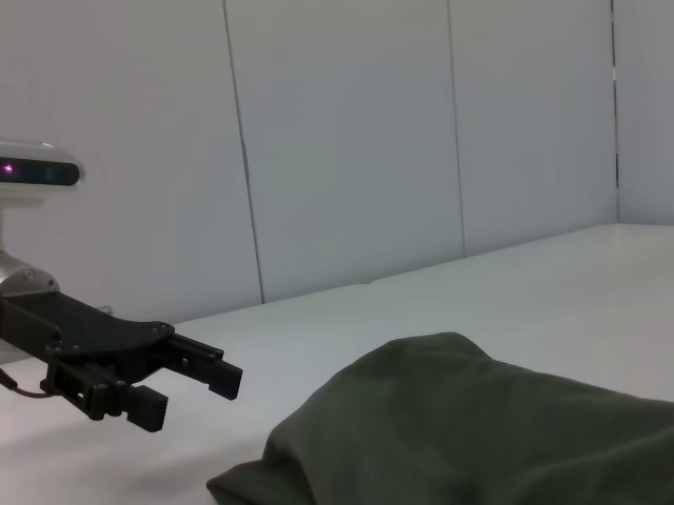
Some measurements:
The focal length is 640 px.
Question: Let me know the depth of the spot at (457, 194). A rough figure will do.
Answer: It's 43 in away.

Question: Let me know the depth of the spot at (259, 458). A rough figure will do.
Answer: It's 17 in away.

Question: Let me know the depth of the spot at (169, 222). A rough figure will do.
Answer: It's 34 in away.

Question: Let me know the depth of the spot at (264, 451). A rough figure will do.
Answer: It's 17 in away.

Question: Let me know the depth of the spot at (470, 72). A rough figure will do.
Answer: It's 43 in away.

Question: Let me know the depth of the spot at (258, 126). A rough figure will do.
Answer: It's 36 in away.

